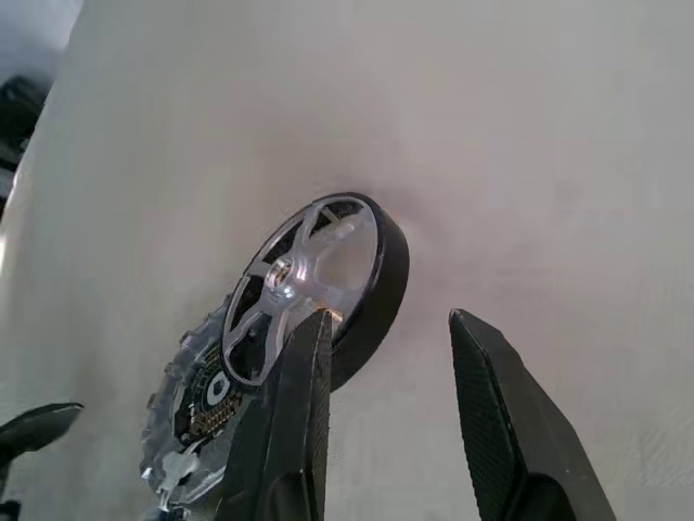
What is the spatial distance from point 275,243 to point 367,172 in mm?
53

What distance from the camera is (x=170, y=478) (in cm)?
16.4

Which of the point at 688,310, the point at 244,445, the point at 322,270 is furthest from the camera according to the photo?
the point at 322,270

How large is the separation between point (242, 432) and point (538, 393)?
5.1 centimetres

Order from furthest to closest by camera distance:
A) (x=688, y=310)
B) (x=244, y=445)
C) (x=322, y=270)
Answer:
1. (x=322, y=270)
2. (x=688, y=310)
3. (x=244, y=445)

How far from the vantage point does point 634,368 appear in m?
0.11

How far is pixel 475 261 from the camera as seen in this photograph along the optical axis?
0.480 feet

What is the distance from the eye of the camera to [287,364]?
8.0cm

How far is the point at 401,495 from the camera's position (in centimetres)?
13.5

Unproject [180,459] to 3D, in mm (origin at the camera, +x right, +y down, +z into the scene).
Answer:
(-64, 80, 168)

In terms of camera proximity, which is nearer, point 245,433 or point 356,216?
point 245,433

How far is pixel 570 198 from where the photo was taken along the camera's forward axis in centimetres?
13.9

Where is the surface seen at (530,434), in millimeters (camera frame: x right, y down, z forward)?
(30, 27, 66)

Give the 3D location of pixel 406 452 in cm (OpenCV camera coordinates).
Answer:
(2.1, 6.2, 13.6)

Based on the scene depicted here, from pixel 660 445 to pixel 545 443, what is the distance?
0.07 m

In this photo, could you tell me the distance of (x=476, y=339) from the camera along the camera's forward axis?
8.6 centimetres

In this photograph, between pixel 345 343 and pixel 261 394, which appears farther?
pixel 345 343

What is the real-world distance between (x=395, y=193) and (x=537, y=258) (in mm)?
65

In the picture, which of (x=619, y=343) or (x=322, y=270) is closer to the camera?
(x=619, y=343)

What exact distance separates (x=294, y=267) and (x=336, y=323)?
0.04m

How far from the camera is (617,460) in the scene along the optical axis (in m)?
0.11

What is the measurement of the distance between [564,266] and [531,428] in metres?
0.08

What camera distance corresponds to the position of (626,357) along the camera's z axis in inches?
4.56
